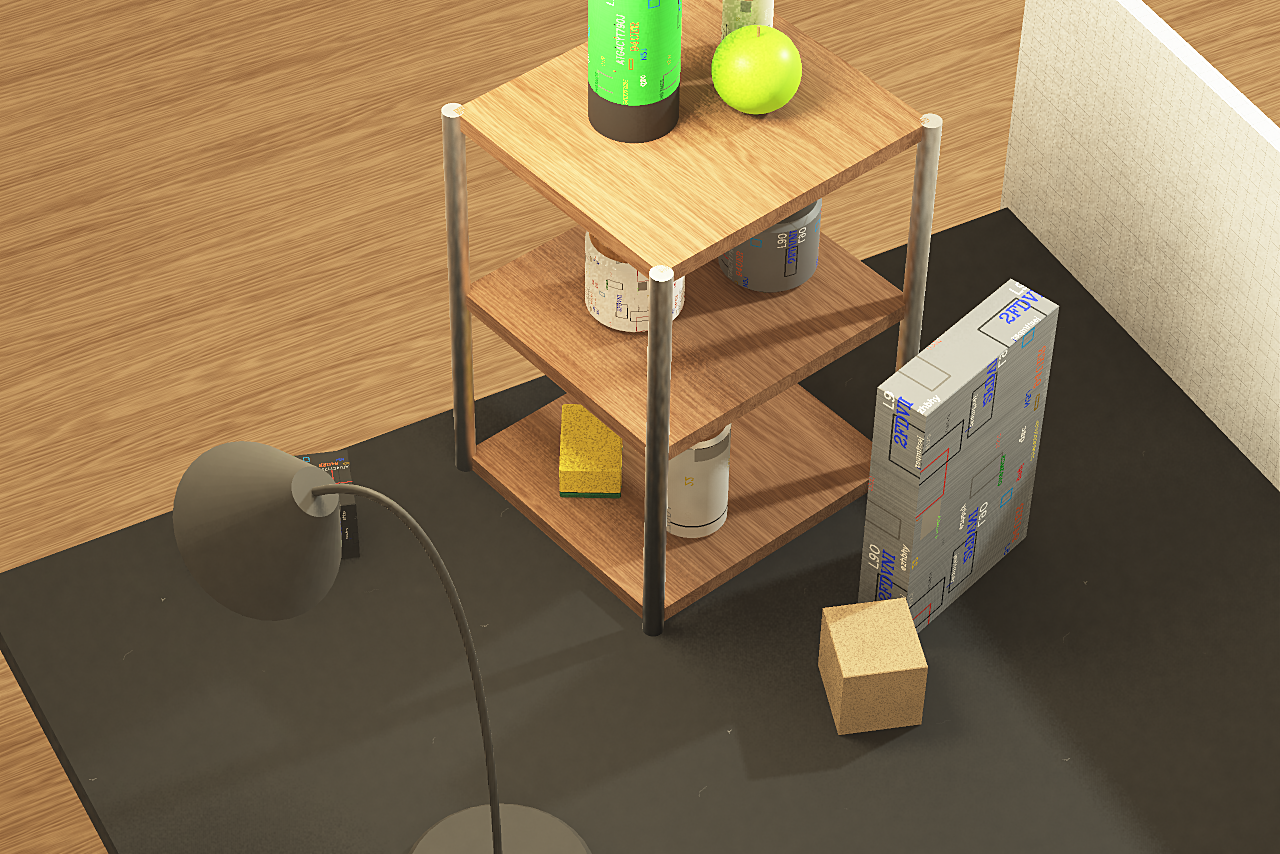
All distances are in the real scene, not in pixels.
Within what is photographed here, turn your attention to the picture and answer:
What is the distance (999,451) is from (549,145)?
47.7cm

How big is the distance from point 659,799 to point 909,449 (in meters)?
0.36

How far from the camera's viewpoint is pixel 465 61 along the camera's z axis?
4.60 m

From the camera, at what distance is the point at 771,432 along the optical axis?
2924mm

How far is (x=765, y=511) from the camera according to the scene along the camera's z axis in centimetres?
285.2

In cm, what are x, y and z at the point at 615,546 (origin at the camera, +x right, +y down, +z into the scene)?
(-2.2, 10.7, 281.8)

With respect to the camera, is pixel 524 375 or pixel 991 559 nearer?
pixel 991 559

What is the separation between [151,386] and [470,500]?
132.2 centimetres

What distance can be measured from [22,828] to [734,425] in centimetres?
112.6

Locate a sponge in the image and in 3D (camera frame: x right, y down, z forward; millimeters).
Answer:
(588, 456), at (-47, 27, 2846)

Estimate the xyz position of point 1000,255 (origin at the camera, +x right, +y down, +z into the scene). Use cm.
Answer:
(35.9, -17.1, 313.1)

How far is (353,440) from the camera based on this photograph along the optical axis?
13.249 ft

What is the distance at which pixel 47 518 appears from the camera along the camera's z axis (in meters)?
3.93

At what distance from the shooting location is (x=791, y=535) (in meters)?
2.84

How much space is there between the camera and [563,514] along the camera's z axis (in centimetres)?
284.6

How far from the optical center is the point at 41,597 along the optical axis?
2.79 meters

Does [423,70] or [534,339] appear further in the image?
[423,70]

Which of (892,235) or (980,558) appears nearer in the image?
(980,558)
